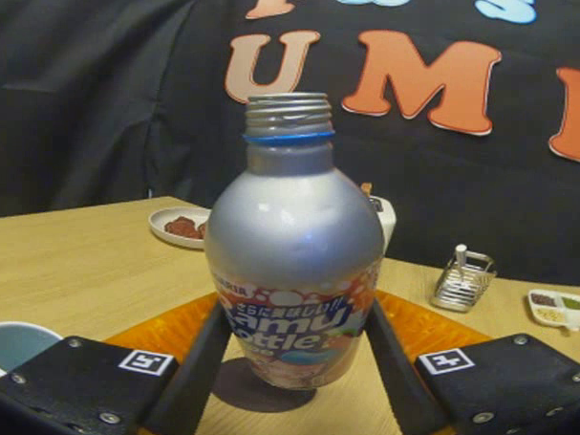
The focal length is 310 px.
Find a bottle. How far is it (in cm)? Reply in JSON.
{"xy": [293, 250], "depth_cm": 9.3}
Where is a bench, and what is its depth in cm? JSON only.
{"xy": [53, 260], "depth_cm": 36.3}
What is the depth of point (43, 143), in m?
0.673
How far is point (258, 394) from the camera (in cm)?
21.8
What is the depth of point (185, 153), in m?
1.015
